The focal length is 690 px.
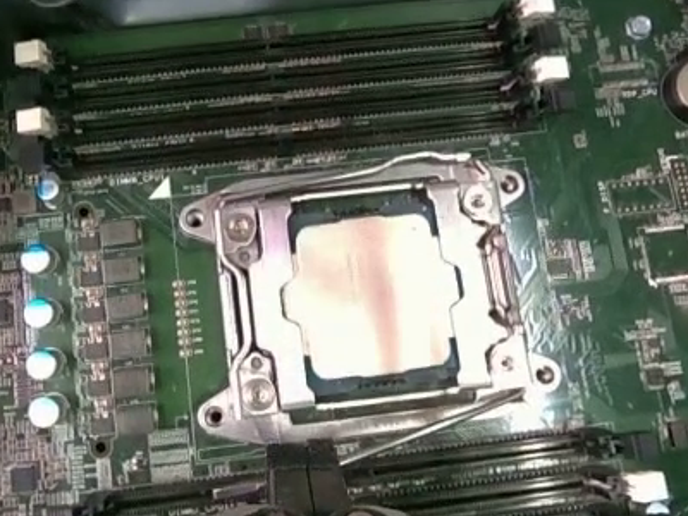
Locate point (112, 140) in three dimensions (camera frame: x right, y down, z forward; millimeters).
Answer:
(-68, -35, 193)

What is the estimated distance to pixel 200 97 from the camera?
19.9cm

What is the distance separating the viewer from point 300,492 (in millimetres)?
136

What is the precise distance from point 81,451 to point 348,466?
0.240 feet

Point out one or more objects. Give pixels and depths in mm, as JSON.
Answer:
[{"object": "cpu cover", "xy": [480, 286], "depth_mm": 200}]

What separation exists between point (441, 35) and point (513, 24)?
21 millimetres

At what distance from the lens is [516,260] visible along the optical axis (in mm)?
209

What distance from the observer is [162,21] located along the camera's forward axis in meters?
0.203

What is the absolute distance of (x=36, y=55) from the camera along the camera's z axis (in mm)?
176

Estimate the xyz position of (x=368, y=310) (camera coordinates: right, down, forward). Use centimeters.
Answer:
(0.6, 1.4, 19.2)

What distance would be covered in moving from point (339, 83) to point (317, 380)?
3.48 inches

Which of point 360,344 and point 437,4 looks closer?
point 360,344

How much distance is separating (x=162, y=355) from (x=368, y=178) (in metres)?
0.079

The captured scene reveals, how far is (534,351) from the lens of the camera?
206 millimetres

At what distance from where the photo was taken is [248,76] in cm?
20.0

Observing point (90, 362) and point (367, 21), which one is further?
point (367, 21)

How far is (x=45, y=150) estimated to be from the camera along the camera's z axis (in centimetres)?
17.5
